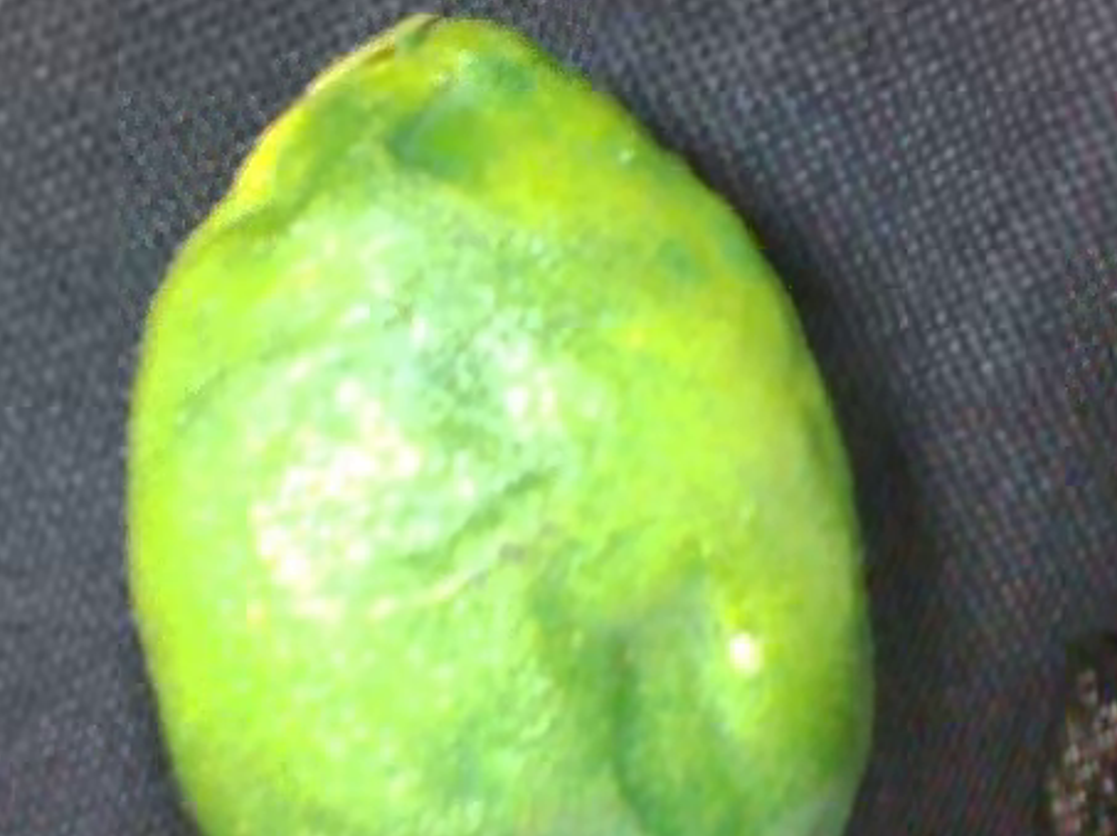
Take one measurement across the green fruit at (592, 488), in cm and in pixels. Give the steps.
Actual size ~ 6.1 cm
Edges: (129, 488), (851, 488)
Size in the image = 851 - 129 = 722 px
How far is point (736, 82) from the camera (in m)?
0.156
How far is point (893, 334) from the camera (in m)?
0.166
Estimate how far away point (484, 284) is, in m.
0.111
